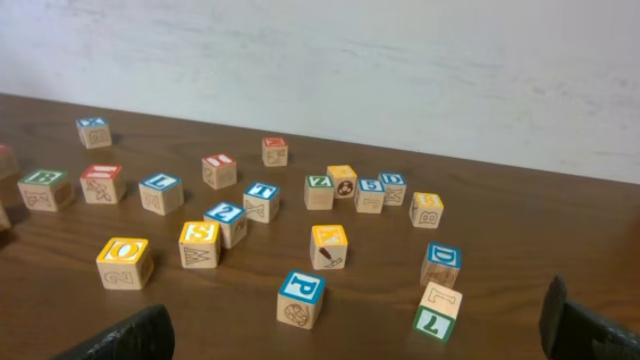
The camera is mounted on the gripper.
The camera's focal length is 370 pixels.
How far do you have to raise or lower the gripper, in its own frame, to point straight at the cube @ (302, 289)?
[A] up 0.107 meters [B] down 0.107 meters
B
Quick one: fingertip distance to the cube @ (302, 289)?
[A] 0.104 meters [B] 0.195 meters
B
